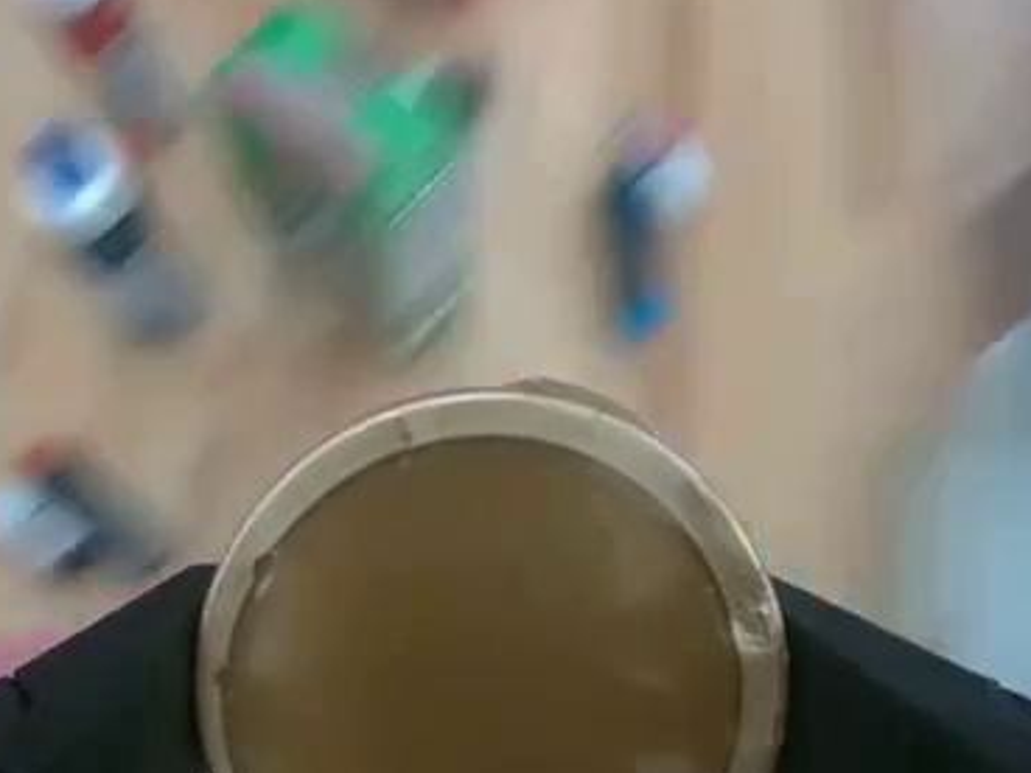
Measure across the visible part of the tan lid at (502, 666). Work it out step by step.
Actual size ≈ 5.7 cm
Edges: (200, 666), (783, 666)
Apparent size = 783 - 200 = 583 px
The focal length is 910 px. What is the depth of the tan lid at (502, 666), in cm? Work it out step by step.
Distance = focal length · actual size / apparent size = 910 · 5.7 / 583 = 8.9 cm
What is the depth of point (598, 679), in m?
0.090
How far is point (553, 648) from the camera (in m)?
0.091
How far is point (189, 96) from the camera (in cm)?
39.5
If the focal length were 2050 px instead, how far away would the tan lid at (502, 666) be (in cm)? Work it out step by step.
Distance = focal length · actual size / apparent size = 2050 · 5.7 / 583 = 20.0 cm
